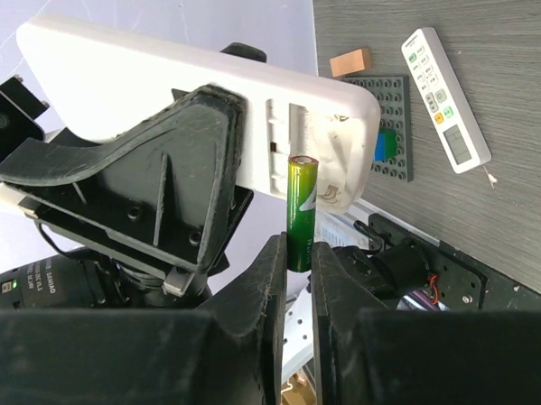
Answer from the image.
Between point 90,173 and point 181,33, which is further from where the shot was taken? point 181,33
Is point 158,400 at less than 0.06 meters from the camera? Reply YES or NO. YES
which is nearer, point 86,44 or point 434,90 point 86,44
Is the camera closer to point 524,239 than to point 294,46? Reply YES or NO. YES
Distance between point 86,44 and point 181,33 please around 0.474 meters
In the actual world, point 524,239 is how far from point 158,400? around 0.407 meters
